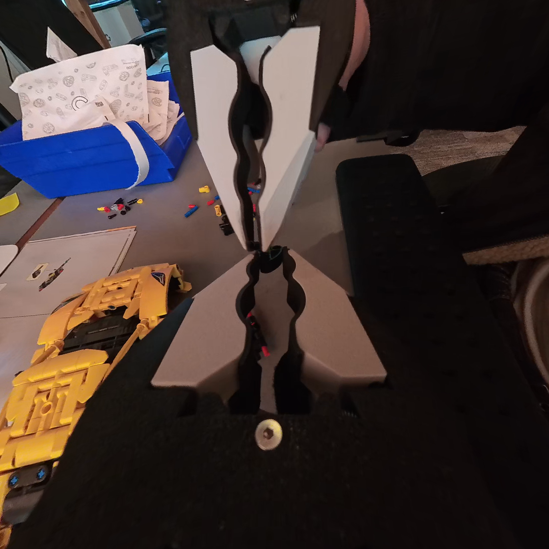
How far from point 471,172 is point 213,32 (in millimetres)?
373

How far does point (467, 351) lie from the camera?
166 mm

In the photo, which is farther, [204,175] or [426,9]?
[204,175]

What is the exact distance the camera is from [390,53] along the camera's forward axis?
16.6 centimetres

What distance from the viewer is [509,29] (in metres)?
0.163

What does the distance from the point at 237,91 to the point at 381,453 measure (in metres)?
0.148

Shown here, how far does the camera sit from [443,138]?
150.8cm

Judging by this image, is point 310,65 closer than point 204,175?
Yes

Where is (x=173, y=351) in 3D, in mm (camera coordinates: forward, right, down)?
(72, -32, 24)

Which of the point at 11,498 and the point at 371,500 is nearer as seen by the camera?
the point at 371,500

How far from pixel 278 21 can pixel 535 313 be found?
29.6 cm

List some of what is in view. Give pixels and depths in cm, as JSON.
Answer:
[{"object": "open instruction booklet", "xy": [74, 261], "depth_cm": 32.5}, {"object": "grey table", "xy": [184, 240], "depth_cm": 31.3}, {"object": "yellow car", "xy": [89, 335], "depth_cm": 19.9}, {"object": "blue bin", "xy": [89, 160], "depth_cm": 36.8}]

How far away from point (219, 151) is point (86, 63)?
504 millimetres

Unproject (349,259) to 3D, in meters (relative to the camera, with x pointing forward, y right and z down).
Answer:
(0.245, 0.080, -0.016)

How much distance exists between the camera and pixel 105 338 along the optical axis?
0.642ft

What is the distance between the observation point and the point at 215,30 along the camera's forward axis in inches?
4.38

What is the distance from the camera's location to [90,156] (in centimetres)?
36.1

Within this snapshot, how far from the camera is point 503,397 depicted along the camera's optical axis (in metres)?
0.148
